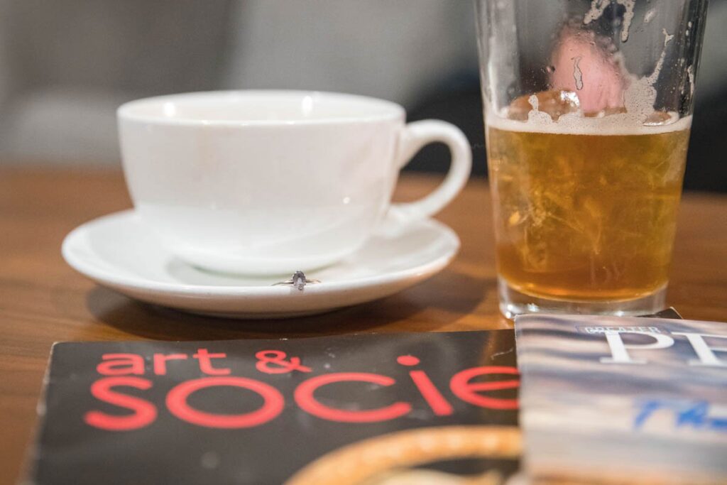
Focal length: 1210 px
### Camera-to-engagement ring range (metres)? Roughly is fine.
0.43

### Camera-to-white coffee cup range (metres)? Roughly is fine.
0.46

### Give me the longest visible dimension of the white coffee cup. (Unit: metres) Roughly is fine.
0.13

